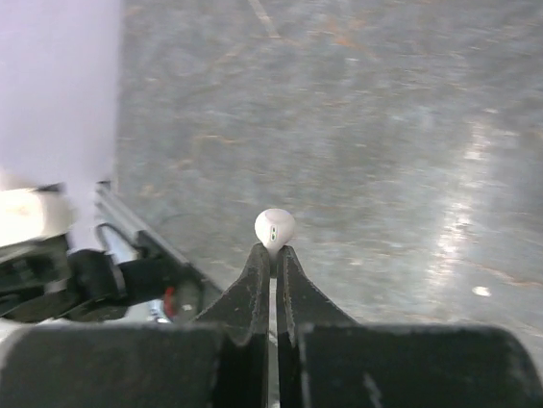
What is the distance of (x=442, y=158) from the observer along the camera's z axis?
0.829 ft

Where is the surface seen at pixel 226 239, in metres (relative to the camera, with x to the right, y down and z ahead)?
(-0.054, 0.042, 0.452)

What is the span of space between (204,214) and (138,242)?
0.199 metres

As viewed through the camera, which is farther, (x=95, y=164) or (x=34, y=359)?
(x=95, y=164)

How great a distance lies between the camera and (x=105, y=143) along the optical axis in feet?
2.476

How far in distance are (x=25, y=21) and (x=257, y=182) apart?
510 millimetres

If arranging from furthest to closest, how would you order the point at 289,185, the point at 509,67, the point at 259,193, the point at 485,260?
1. the point at 259,193
2. the point at 289,185
3. the point at 485,260
4. the point at 509,67

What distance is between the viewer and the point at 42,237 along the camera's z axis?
20.1 centimetres

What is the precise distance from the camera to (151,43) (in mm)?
551

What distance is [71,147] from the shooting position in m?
0.718

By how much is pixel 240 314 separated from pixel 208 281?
425mm

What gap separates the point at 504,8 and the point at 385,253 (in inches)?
7.07

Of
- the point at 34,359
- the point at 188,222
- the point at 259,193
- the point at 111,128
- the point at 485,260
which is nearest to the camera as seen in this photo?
the point at 34,359

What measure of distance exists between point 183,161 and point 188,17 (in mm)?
182

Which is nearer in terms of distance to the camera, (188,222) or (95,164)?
(188,222)

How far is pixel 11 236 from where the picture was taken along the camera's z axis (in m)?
0.198

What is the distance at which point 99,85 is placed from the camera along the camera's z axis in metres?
0.709

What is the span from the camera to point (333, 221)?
329 mm

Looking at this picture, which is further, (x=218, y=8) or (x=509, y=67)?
(x=218, y=8)

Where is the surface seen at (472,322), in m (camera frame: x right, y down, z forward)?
(0.135, 0.080, 0.248)

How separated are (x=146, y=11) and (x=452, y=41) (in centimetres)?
47.3

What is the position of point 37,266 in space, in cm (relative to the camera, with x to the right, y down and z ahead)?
(-15.7, 4.1, 25.4)

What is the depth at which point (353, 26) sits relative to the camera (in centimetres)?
29.5
